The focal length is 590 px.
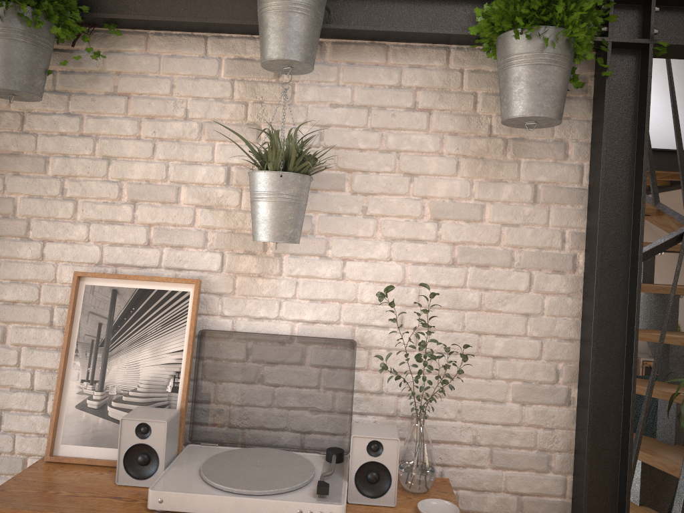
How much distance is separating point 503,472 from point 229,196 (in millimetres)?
1253

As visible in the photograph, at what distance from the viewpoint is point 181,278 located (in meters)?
1.89

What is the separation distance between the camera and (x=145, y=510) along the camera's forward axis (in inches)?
60.0

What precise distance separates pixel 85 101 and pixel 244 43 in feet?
1.85

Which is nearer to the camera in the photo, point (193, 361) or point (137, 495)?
point (137, 495)

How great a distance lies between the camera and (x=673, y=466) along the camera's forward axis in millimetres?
2349

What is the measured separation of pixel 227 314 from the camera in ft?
6.35

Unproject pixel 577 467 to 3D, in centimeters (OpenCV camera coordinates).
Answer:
(74, 74, 185)

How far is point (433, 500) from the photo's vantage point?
5.42ft

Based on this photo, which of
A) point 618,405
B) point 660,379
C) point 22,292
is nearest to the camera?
point 618,405

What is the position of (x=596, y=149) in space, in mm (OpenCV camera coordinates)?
(797, -257, 1857)

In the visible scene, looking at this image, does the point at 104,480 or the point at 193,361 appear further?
the point at 193,361

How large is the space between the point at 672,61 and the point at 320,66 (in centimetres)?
307

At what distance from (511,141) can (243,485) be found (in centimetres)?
130

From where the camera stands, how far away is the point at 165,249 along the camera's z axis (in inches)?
76.8

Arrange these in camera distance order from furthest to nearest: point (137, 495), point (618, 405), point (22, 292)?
1. point (22, 292)
2. point (618, 405)
3. point (137, 495)

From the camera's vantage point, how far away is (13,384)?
1958mm

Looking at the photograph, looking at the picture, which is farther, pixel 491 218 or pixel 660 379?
pixel 660 379

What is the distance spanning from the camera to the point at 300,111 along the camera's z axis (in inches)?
76.5

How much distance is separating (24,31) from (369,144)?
3.54ft

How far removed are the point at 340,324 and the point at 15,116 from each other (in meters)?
1.29

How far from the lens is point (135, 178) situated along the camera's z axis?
1959 millimetres

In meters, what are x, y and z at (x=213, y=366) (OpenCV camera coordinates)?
(-0.42, 0.44, 1.92)
